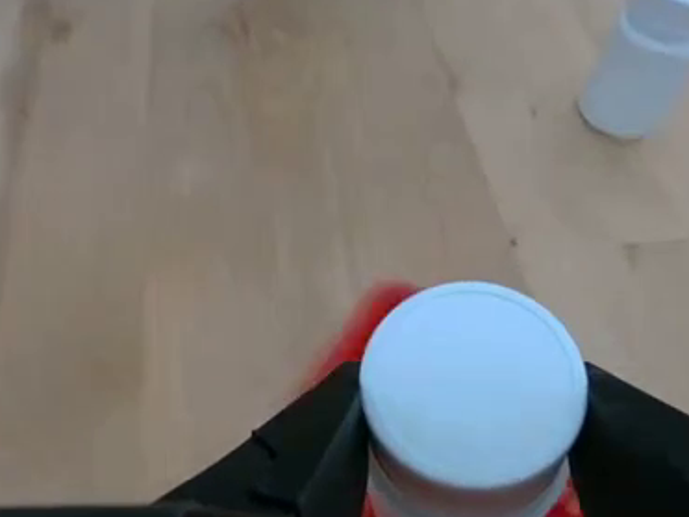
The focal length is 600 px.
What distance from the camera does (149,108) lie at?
0.879ft

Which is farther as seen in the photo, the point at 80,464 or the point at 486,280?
the point at 486,280

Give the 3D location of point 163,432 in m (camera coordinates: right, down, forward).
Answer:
(-0.054, 0.053, 0.184)

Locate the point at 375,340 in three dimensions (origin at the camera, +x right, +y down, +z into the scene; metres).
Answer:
(0.005, 0.013, 0.098)

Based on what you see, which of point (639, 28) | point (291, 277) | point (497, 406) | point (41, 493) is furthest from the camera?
point (639, 28)

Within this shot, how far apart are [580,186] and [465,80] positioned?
0.081 metres

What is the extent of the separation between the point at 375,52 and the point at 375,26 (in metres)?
0.022

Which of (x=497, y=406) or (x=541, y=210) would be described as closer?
(x=497, y=406)

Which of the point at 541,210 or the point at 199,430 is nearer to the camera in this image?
the point at 199,430

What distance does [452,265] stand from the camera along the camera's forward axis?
0.743ft

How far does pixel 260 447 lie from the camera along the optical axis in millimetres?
72

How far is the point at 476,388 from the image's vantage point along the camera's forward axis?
0.090m

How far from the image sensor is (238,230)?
0.231 meters

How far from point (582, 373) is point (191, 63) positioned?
0.249 m

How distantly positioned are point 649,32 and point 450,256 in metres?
0.128

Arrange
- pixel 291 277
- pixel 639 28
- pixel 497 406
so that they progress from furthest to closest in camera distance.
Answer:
pixel 639 28
pixel 291 277
pixel 497 406

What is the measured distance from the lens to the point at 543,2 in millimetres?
343

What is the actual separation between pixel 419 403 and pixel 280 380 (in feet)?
0.368

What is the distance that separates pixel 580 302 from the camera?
21.9 cm

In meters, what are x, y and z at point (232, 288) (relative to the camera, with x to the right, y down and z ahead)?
(-0.039, 0.011, 0.216)

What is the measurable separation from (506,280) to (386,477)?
14.5 centimetres

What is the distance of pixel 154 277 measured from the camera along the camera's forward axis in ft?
0.710

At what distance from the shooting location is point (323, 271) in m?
0.222
